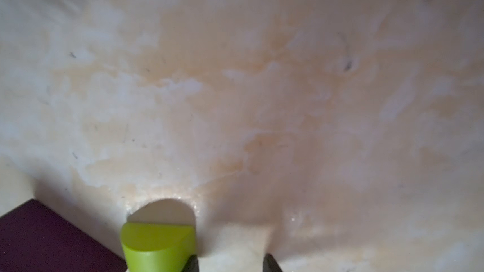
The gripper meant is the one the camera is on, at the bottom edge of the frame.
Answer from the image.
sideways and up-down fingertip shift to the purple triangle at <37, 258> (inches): left: 3, then up: 1
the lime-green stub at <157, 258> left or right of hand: left
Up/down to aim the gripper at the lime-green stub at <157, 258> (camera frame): up
